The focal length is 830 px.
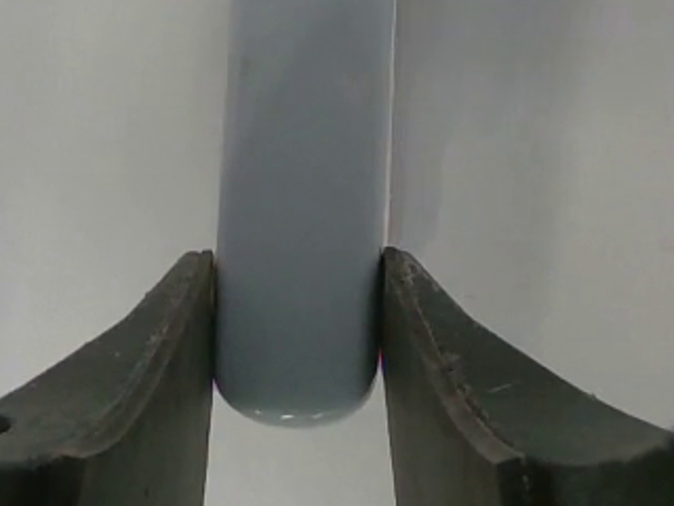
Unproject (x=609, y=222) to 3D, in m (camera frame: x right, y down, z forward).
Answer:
(0.056, -0.007, 0.171)

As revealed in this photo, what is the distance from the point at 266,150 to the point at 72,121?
0.347 feet

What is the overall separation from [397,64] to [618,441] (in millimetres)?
128

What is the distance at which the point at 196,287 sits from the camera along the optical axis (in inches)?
4.87

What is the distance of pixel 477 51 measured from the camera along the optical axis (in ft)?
0.575

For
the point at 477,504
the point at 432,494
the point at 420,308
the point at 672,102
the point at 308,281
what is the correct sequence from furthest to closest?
the point at 672,102 > the point at 308,281 > the point at 420,308 > the point at 432,494 > the point at 477,504

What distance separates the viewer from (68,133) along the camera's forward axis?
22.5 centimetres

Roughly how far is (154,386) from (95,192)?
0.485 feet

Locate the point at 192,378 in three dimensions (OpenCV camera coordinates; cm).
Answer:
(-2.0, 1.7, 11.3)

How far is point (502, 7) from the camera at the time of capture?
0.562ft

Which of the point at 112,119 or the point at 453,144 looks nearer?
the point at 453,144

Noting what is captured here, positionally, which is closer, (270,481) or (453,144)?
(453,144)

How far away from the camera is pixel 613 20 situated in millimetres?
163

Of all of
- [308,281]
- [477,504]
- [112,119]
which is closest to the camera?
[477,504]

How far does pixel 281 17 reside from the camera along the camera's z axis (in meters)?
0.142

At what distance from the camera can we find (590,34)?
165mm

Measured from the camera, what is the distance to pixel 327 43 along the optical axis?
14.2cm

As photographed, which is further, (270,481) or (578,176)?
(270,481)

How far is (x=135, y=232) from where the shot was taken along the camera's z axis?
22.2cm

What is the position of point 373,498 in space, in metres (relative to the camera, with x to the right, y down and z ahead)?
(0.009, 0.059, 0.207)

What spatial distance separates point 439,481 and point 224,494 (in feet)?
0.490

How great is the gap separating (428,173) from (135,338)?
9.9cm

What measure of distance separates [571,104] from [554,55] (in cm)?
1.1
